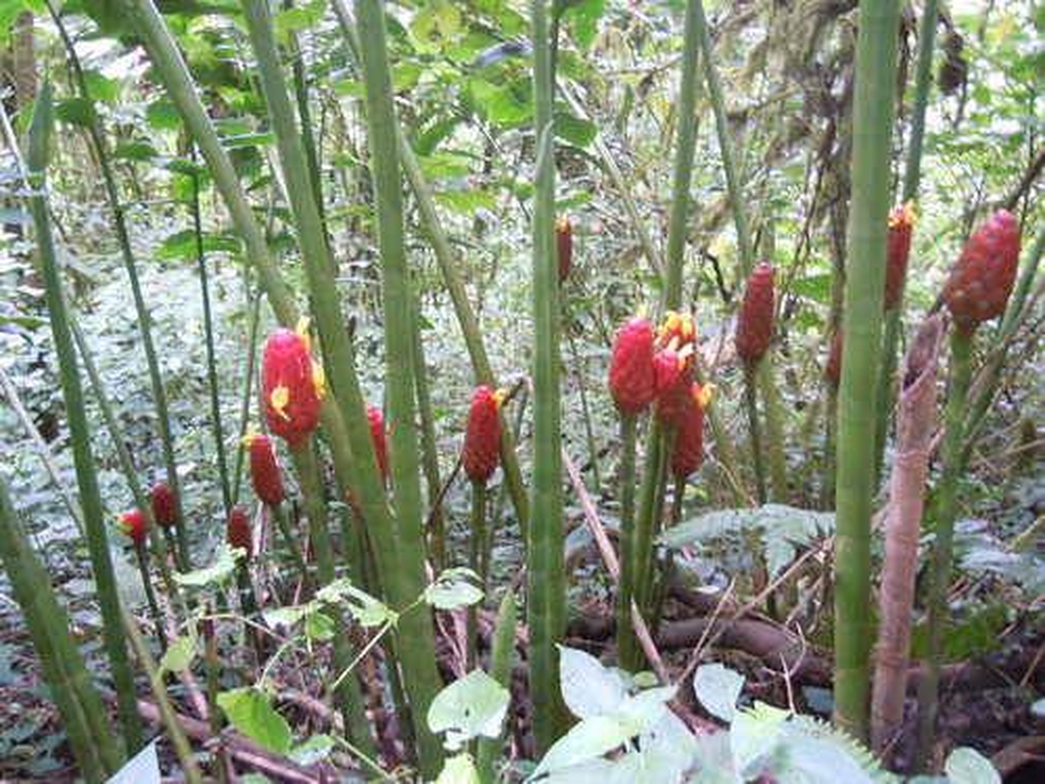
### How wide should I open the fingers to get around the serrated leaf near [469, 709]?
Around 47 millimeters across.

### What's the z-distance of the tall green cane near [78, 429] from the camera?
The camera is 1092 millimeters from the tall green cane near [78, 429].

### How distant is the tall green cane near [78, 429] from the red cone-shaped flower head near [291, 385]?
About 257 millimeters, straight-line.

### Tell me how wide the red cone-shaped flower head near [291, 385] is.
My estimate is 52 millimeters.

